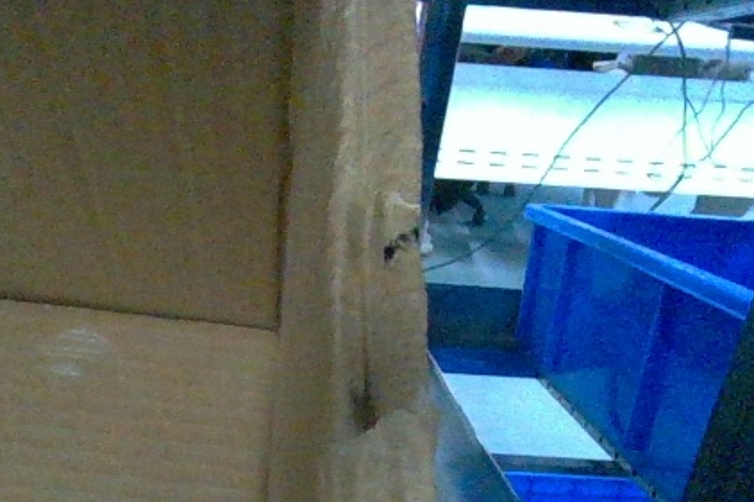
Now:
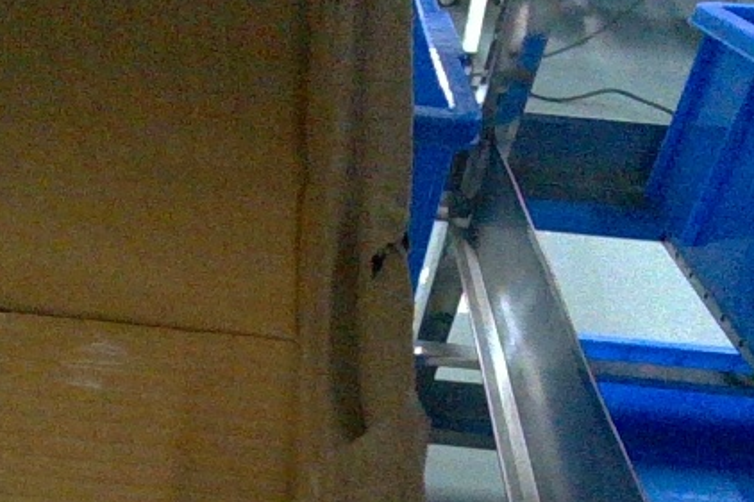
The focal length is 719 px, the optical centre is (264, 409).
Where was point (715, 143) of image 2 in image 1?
[555, 297]
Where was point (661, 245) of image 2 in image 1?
[534, 380]
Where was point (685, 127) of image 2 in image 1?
[534, 290]
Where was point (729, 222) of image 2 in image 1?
[575, 350]
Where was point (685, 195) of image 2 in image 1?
[543, 339]
